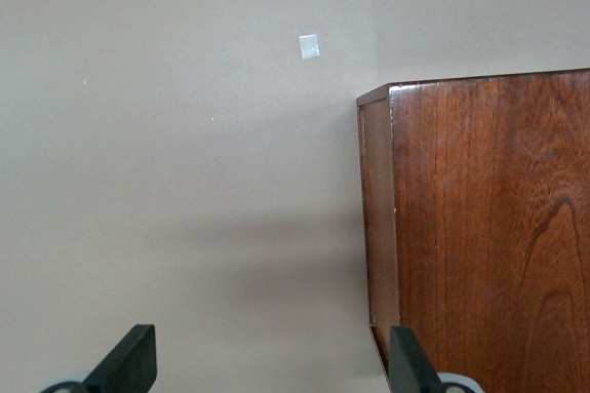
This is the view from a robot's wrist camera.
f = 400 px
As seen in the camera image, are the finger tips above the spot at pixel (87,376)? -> yes
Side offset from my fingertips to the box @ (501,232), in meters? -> 0.196 meters right
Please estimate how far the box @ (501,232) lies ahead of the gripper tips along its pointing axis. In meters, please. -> 0.200 meters
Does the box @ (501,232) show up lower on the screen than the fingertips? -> no
